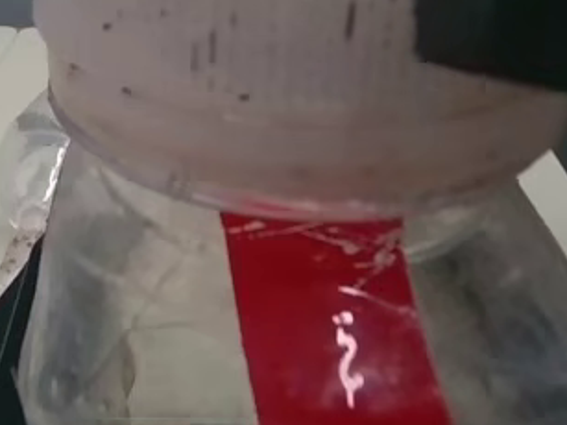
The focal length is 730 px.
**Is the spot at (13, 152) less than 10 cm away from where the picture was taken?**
No

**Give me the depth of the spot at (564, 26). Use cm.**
6 cm

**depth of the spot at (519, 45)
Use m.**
0.06 m

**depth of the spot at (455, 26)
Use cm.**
6 cm

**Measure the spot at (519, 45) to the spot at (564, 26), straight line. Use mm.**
3 mm

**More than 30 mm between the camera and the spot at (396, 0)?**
Yes

